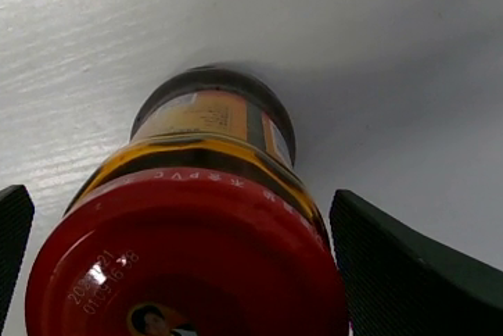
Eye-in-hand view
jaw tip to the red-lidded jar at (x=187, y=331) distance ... 51 millimetres.
